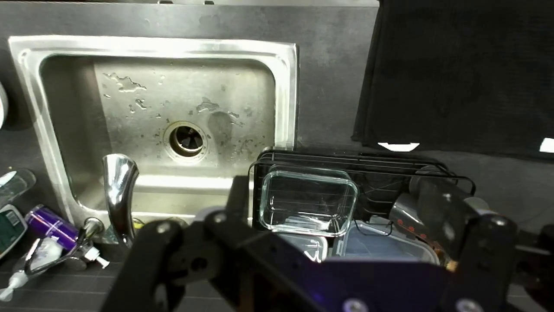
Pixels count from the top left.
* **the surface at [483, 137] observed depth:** 62.6cm
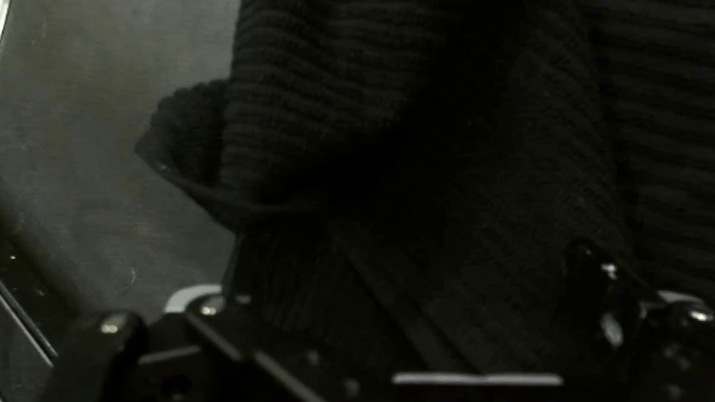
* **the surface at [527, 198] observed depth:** 18.5cm
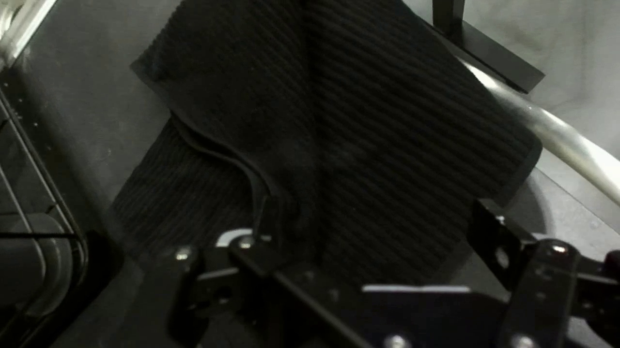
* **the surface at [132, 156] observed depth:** 33.8cm
